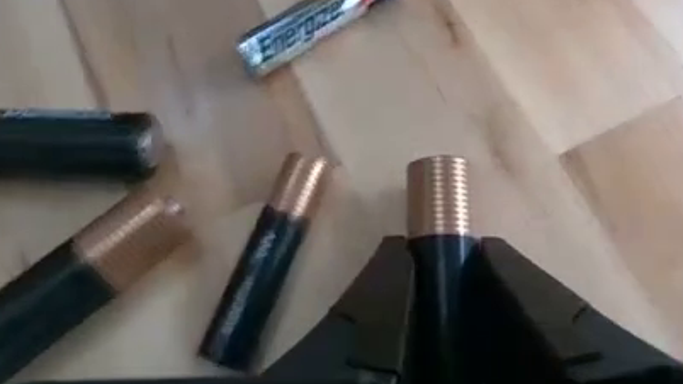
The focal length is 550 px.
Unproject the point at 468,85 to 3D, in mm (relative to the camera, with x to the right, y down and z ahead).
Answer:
(29, -24, 122)

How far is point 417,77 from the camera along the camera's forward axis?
123mm

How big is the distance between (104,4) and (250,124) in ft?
0.160

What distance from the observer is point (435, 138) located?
11.8 centimetres

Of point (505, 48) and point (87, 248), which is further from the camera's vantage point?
point (505, 48)

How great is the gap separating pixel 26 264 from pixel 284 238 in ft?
0.163

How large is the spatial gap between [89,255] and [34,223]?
0.71 inches

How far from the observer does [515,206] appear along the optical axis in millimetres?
112

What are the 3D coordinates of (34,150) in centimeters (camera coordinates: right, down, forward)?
(-5.8, -0.8, 11.0)

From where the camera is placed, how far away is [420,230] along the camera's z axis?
98mm

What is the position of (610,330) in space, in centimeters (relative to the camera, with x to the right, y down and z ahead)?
(3.4, 1.7, 6.7)

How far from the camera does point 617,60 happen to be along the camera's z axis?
0.123 meters

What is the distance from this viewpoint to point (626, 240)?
0.108m

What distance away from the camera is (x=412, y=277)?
0.087m

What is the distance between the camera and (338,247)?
110 mm

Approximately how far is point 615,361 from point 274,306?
0.063 metres

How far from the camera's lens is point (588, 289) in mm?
105

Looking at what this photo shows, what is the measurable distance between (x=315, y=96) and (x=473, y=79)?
0.036 meters

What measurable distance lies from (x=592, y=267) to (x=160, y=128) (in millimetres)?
93
